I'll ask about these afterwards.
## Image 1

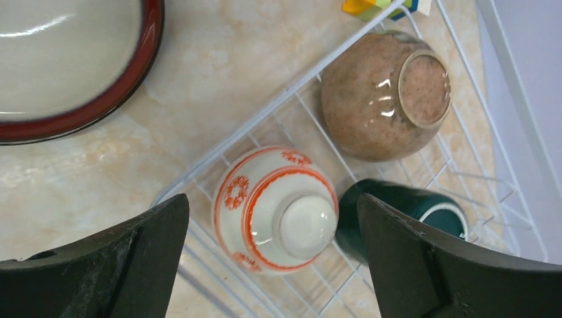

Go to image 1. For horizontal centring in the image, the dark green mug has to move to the left.
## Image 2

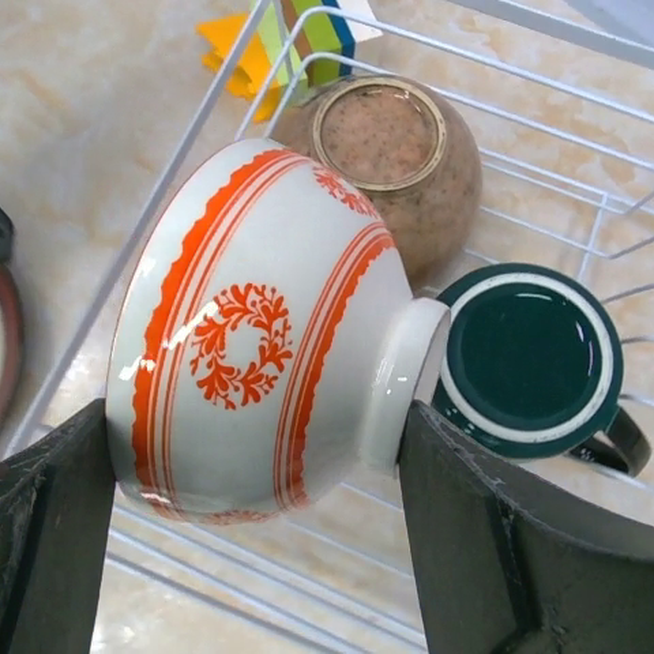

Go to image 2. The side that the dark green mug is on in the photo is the right.
